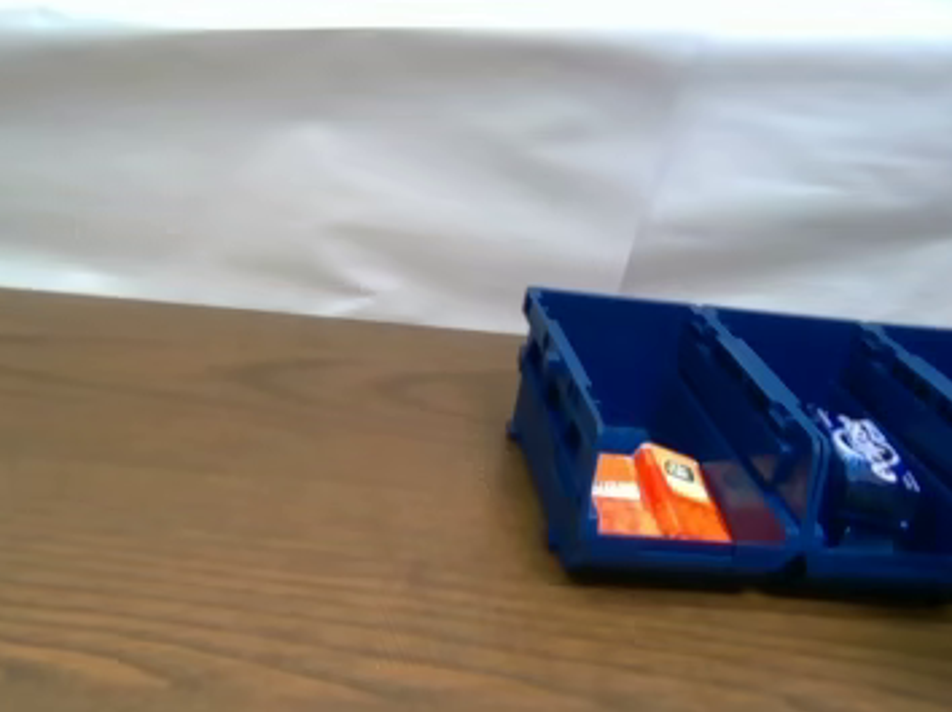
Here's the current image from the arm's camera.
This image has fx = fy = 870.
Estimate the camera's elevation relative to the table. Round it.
It's 0.25 m up.
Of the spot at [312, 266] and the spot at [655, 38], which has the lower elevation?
It's the spot at [312, 266].
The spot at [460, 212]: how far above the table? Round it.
It's 0.09 m up.
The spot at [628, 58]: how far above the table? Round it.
It's 0.19 m up.
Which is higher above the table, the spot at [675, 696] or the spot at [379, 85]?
The spot at [379, 85] is higher.
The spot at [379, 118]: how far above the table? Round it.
Its height is 0.14 m.
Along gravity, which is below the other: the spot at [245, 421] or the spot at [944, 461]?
It's the spot at [245, 421].
